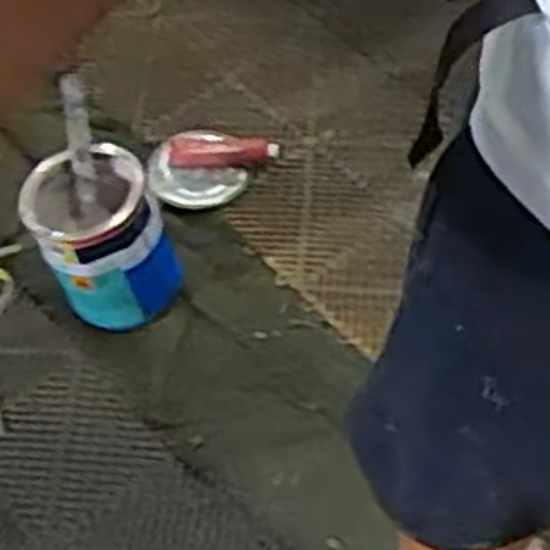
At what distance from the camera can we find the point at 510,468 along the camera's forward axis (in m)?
0.694

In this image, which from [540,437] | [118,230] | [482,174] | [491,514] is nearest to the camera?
[482,174]

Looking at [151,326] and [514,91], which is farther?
[151,326]

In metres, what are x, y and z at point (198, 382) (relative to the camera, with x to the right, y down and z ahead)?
(-0.105, 0.148, 1.455)

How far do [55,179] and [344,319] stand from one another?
0.440 metres

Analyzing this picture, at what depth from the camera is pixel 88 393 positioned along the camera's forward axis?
4.735 feet

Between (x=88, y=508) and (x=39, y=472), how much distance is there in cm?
8.3

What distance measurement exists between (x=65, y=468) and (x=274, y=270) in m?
0.419

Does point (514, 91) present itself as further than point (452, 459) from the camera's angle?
No

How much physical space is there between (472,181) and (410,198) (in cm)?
107.2

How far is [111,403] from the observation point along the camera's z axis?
1.434m

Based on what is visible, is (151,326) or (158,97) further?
(158,97)

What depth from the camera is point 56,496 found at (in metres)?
1.345

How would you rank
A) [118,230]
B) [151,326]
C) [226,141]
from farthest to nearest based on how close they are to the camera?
1. [226,141]
2. [151,326]
3. [118,230]

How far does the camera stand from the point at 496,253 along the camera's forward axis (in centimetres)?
60.4

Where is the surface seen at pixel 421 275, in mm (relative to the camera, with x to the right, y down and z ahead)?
(87, 1, 641)

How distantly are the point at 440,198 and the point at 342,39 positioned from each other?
1330mm

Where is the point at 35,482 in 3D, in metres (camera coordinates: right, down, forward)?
(-0.307, 0.267, 1.352)

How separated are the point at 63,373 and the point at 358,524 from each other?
18.00 inches

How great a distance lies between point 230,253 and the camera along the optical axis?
62.36 inches

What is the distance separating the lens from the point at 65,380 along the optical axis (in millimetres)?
1459

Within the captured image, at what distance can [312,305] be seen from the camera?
1.503 meters

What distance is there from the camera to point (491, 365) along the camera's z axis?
0.651m
